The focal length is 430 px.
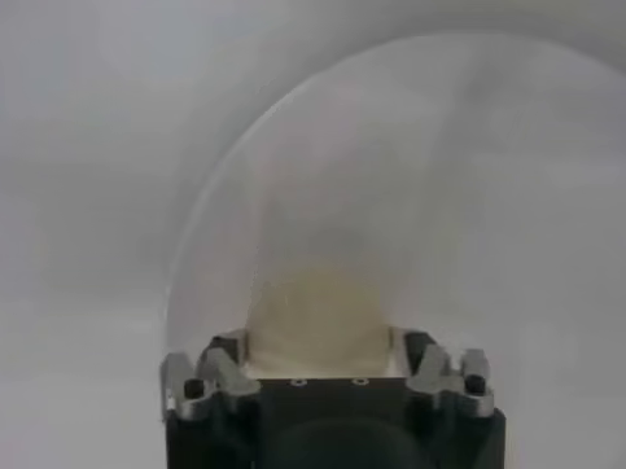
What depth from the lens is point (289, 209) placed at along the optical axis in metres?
0.223

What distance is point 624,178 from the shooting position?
221mm

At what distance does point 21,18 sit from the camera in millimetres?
211

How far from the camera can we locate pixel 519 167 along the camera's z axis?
8.90 inches

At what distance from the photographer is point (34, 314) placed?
0.224m

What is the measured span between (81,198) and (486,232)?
216 millimetres

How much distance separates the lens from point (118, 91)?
0.217 meters

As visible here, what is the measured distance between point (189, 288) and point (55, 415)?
10.5cm

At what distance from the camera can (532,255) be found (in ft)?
0.774

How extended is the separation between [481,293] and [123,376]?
20.1 centimetres

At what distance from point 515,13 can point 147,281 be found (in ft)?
0.784

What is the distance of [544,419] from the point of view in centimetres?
24.5

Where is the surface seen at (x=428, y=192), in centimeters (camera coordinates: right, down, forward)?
(6.1, -2.2, 22.8)

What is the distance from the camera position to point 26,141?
0.710 feet

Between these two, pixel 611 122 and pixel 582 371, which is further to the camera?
pixel 582 371

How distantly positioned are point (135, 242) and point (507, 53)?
205mm

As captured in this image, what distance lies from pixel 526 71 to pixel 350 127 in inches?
3.37

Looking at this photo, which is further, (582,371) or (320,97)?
(582,371)

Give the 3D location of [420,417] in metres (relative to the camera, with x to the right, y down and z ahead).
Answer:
(0.036, 0.062, 0.145)

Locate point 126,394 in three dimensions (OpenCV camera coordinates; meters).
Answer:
(-0.102, 0.088, 0.231)
